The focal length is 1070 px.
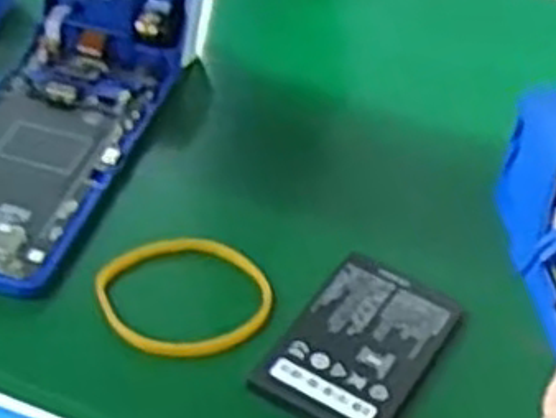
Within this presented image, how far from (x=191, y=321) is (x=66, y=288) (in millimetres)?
58

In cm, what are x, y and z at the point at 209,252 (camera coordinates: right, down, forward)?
(-3.1, 2.0, 48.6)

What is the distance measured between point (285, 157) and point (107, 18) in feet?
0.39

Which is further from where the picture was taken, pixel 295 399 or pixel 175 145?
pixel 175 145

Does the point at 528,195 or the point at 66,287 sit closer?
the point at 528,195

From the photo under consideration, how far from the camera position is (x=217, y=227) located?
507mm

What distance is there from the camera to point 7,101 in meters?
0.54

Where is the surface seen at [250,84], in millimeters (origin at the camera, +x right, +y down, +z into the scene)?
(-16, -71, 613)

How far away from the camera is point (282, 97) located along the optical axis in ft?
1.99

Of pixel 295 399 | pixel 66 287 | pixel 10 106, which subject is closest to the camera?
pixel 295 399

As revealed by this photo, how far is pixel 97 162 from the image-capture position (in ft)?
1.69

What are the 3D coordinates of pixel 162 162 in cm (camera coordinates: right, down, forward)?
(-5.9, -2.4, 54.8)

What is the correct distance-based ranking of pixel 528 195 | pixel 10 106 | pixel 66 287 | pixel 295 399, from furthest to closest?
pixel 10 106, pixel 66 287, pixel 295 399, pixel 528 195

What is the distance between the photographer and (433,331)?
1.494 ft

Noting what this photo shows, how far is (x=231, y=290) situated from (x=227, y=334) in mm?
24

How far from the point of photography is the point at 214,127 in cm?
57.8

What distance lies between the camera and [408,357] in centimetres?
44.6

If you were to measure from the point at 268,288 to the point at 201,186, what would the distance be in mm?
84

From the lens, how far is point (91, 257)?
0.48 metres

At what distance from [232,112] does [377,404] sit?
21.6cm

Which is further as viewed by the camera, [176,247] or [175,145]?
[175,145]

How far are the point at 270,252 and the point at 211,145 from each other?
3.59 inches

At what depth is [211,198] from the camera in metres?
0.53
